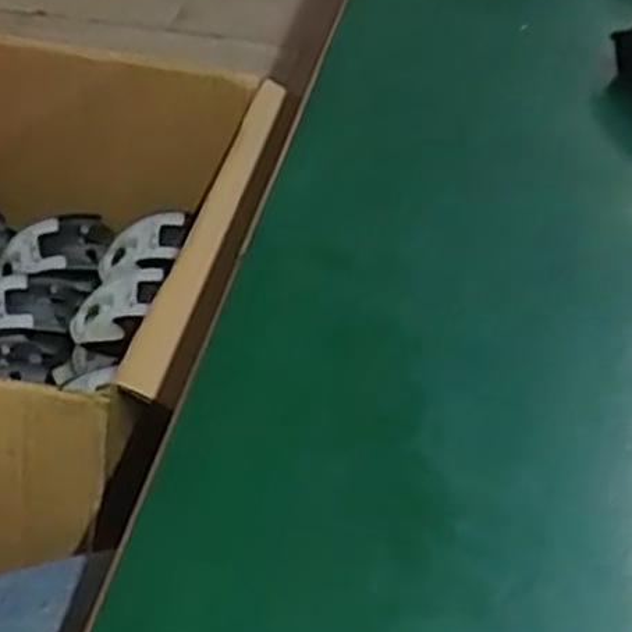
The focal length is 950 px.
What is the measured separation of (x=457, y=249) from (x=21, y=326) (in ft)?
1.509

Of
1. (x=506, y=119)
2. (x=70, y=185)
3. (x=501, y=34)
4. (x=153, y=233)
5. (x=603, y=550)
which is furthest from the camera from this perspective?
(x=70, y=185)

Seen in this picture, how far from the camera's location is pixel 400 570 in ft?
0.935

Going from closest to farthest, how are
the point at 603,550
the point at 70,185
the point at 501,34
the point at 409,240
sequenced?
the point at 603,550
the point at 409,240
the point at 501,34
the point at 70,185

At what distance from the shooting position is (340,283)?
0.378 metres

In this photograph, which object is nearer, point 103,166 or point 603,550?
point 603,550

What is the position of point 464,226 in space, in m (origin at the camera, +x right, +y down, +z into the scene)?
(0.060, -0.036, 0.399)

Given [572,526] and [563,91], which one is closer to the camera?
[572,526]

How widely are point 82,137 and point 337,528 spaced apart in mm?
595

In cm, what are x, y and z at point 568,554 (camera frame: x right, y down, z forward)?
(7.6, 7.2, 28.7)

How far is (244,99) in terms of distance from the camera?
73.0cm

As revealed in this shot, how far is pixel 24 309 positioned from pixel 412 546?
537 millimetres

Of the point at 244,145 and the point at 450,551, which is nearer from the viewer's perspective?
the point at 450,551

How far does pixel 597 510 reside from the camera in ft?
0.982

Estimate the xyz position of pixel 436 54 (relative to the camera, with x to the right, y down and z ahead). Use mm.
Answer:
(58, -127, 488)

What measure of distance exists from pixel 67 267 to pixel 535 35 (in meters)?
0.438

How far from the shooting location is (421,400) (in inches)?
13.47

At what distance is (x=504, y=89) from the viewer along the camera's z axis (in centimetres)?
47.0

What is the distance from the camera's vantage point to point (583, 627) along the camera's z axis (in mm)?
268

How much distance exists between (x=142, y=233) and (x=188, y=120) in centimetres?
9.7

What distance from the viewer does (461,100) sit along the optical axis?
0.451 metres

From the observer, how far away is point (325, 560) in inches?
11.42

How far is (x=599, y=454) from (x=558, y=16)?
0.289 metres
